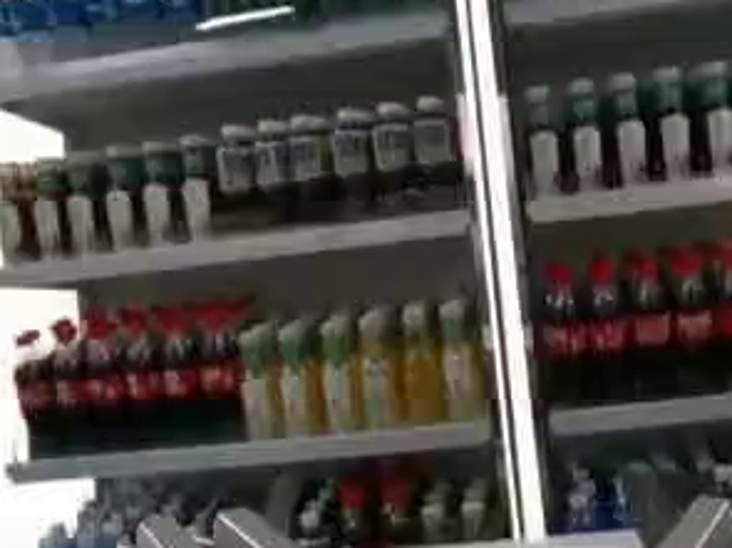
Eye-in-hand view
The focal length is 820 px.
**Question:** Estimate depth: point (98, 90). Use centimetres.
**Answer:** 157.2 centimetres from the camera.

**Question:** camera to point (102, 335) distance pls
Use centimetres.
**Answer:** Estimated at 154.0 centimetres.

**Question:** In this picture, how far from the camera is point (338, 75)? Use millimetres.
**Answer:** Looks like 1598 millimetres.

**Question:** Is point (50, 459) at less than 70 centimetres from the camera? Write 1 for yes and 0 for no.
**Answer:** 0

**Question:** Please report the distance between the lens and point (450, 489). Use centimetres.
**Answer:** I'd say 149.4 centimetres.

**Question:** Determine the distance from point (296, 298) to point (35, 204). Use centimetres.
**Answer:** Straight line: 53.0 centimetres.

